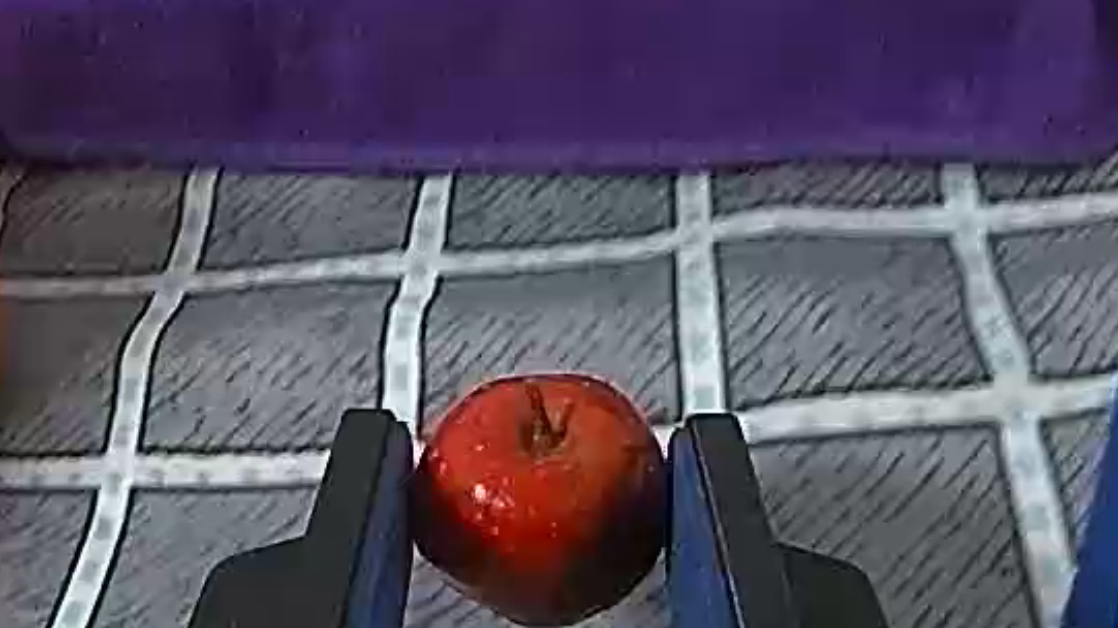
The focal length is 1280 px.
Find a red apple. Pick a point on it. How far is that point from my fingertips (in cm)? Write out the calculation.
Where the fingertips would meet: at (548, 484), depth ≈ 12.9 cm
Red apple: at (538, 500), depth ≈ 10.9 cm
Ahead = object depth - fingertip depth = 10.9 - 12.9 = -2.0 cm
Right of the fingertips ≈ -0.1 cm
Down from the fingertips ≈ -0.4 cm
Straight-line distance = sqrt(ahead^2 + right^2 + down^2) = sqrt((-2.0)^2 + (-0.1)^2 + (-0.4)^2) = 2.0 cm
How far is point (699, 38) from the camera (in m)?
0.193
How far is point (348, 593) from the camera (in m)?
0.092
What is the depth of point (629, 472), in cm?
11.3
